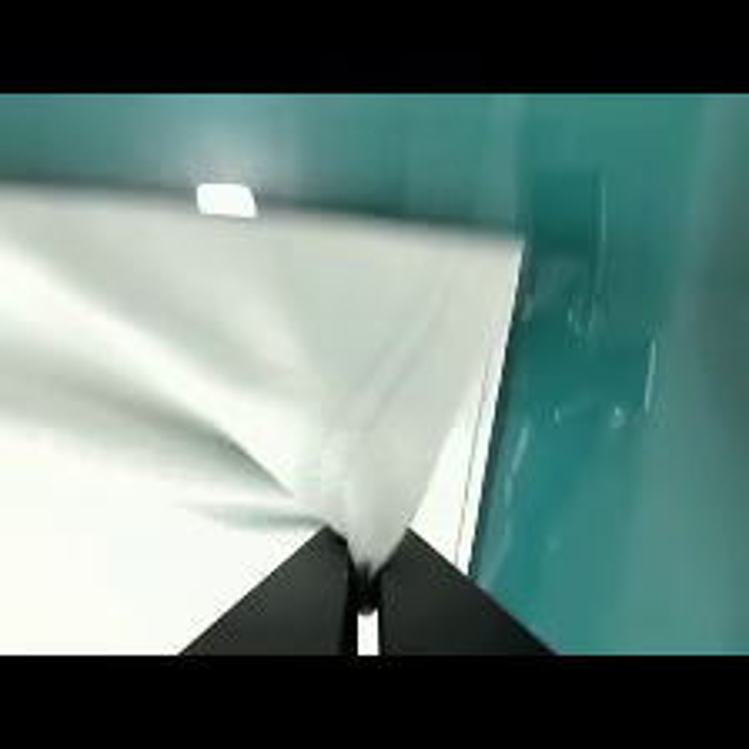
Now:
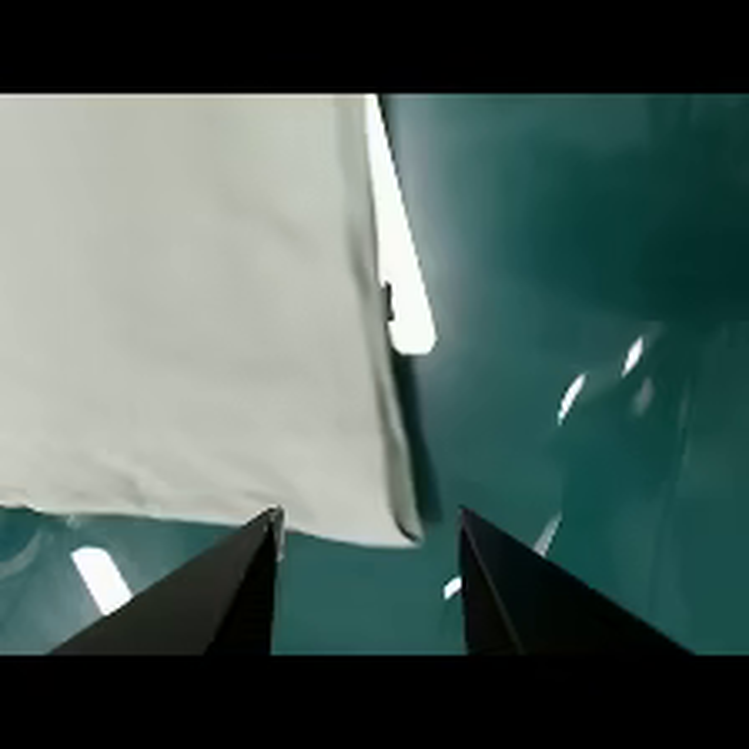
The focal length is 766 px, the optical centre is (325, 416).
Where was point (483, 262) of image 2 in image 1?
out of view
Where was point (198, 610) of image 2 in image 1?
on the gripper
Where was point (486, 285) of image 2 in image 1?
out of view
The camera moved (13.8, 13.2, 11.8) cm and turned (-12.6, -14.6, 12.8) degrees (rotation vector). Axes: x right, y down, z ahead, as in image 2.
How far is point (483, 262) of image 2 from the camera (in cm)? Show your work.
In image 1: out of view, so can't triangulate
Depth by eye ≈ 21.4 cm
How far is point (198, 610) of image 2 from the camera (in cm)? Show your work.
In image 1: it moves with the camera, so can't triangulate
Depth by eye ≈ 11.4 cm
